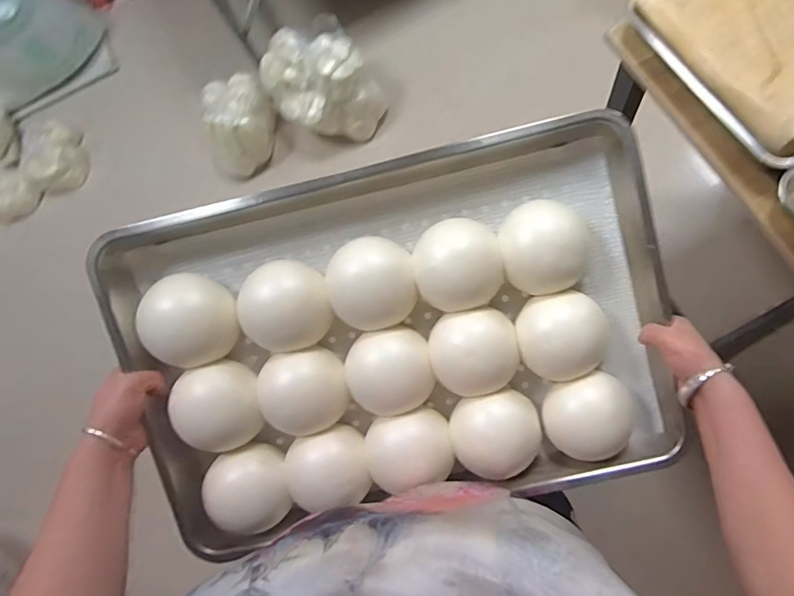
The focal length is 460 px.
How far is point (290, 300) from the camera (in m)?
0.48
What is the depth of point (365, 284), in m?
0.48
